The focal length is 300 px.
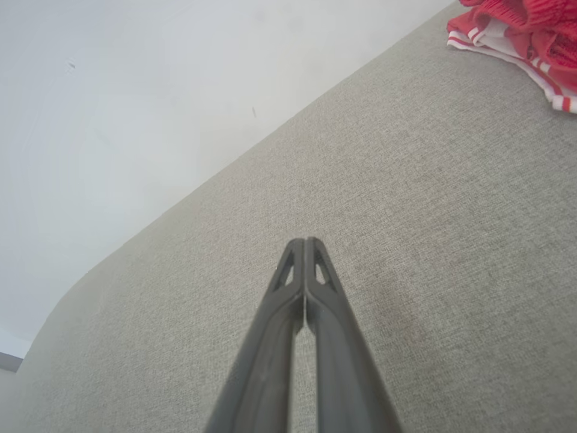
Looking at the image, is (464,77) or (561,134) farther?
(464,77)

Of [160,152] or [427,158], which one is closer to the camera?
[427,158]

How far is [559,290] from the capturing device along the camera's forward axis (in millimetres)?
107

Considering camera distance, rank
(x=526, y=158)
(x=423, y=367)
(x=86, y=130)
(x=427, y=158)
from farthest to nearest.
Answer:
(x=86, y=130) → (x=427, y=158) → (x=526, y=158) → (x=423, y=367)

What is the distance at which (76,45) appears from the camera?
51.4 centimetres

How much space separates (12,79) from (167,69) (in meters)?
0.271

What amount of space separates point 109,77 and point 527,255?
0.644m

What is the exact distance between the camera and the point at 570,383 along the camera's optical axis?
0.089 meters

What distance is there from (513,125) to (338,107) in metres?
0.189

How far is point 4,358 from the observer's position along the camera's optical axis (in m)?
0.985

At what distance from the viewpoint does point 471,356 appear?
0.113 meters

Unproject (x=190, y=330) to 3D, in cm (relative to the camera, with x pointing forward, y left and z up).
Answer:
(23.4, 7.7, -9.0)

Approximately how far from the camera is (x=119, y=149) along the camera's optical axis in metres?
0.622

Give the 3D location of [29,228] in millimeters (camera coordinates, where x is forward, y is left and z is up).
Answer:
(735, 616, -29)

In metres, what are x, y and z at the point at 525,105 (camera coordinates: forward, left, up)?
(0.168, -0.144, 0.068)

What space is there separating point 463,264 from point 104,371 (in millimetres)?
320

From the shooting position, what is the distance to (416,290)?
5.63 inches

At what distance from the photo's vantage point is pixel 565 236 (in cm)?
11.7

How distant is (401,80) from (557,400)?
0.269m

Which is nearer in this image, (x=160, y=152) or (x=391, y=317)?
(x=391, y=317)

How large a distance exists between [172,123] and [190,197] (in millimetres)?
211

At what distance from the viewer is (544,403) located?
90mm

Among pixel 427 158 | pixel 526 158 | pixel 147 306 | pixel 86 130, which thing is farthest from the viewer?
pixel 86 130
